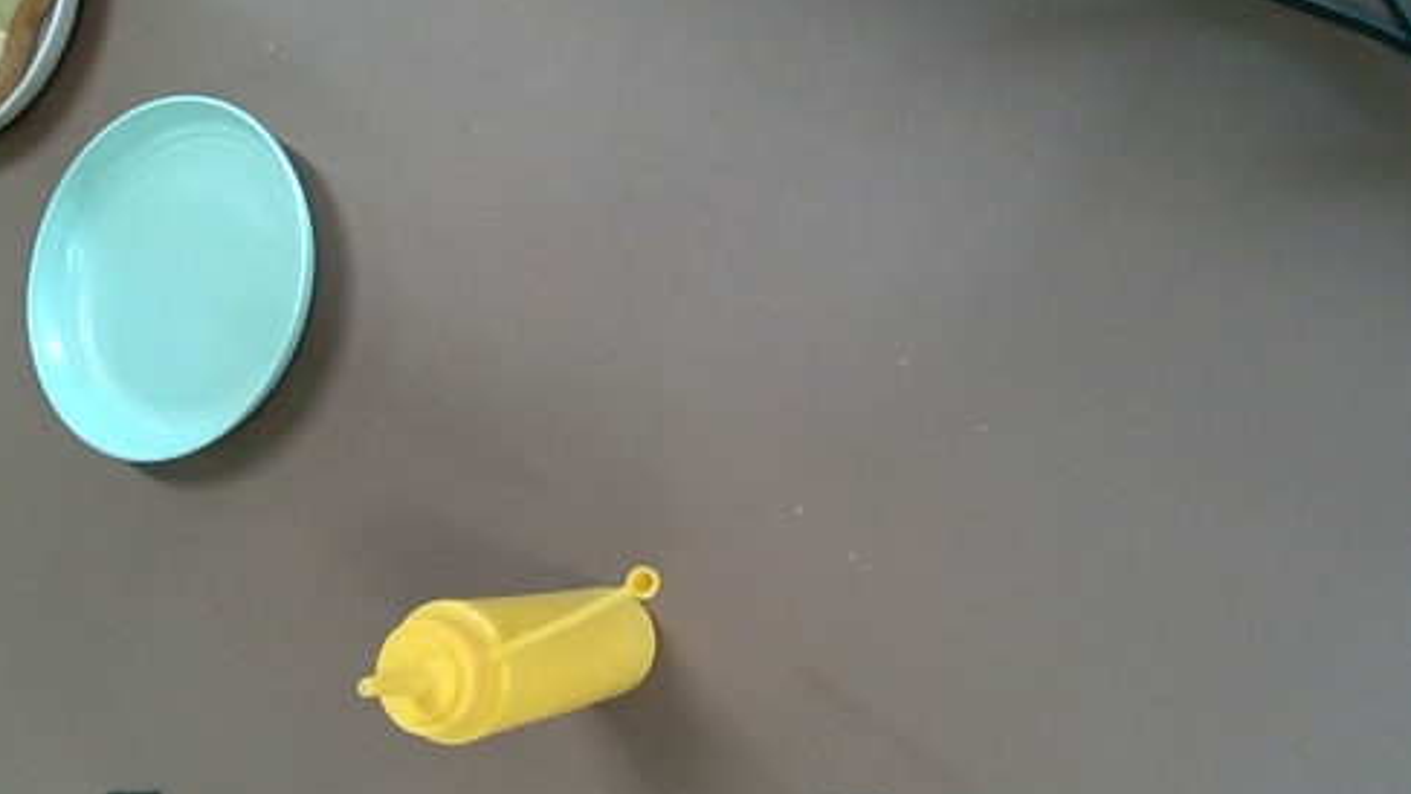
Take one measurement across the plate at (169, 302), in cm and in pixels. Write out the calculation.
Actual size ≈ 19.9 cm
Edge pixels: (125, 459), (215, 100)
Apparent size = √((215 - 125)² + (459 - 100)²) = 370 px
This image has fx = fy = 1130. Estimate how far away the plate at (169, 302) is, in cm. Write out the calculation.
Distance = focal length · actual size / apparent size = 1130 · 19.9 / 370 = 60.8 cm
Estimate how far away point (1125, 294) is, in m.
0.422
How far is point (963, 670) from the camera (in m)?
0.431
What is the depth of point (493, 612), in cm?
37.2
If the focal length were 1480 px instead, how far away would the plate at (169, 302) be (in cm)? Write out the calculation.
Distance = focal length · actual size / apparent size = 1480 · 19.9 / 370 = 79.6 cm
